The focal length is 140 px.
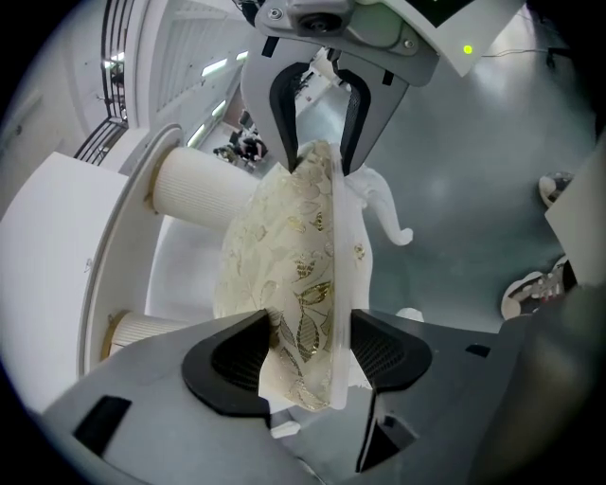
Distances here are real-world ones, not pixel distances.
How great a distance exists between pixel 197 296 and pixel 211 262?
0.730ft

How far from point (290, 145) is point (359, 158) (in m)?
0.05

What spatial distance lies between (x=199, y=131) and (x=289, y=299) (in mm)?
6679

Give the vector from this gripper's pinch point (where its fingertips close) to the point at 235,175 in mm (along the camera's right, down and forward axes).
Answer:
(-296, -322, 406)

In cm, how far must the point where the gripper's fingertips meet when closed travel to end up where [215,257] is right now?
91.8

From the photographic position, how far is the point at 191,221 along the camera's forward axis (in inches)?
18.61

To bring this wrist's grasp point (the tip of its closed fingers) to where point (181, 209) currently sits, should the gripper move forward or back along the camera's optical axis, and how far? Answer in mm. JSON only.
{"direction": "forward", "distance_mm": 307}

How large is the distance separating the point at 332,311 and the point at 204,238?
0.97 metres

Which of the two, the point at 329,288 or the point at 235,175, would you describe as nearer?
the point at 329,288

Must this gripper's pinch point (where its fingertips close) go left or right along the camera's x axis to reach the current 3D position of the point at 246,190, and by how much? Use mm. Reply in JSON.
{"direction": "left", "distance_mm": 252}

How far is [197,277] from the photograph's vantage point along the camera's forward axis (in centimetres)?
71.2

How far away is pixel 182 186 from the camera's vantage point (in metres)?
0.38

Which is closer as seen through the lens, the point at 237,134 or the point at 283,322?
the point at 283,322

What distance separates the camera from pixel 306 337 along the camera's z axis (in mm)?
73

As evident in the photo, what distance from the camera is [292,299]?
0.08m

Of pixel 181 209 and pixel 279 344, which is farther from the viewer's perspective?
pixel 181 209

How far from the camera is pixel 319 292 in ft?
0.25

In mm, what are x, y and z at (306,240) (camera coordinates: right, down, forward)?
(0, -1, 88)

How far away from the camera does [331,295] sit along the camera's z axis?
0.08 m

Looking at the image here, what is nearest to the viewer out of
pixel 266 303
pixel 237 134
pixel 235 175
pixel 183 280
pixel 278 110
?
pixel 278 110

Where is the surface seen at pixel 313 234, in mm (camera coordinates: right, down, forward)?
(5, -5, 89)

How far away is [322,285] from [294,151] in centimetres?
9.5

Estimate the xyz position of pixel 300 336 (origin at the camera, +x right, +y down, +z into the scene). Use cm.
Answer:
(-0.3, 5.5, 7.4)

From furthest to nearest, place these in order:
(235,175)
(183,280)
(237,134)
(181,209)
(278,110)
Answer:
(237,134) > (183,280) > (235,175) > (181,209) > (278,110)

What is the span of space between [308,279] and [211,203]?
543 millimetres

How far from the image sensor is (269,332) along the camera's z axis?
0.08 metres

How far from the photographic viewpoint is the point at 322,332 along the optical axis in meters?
0.07
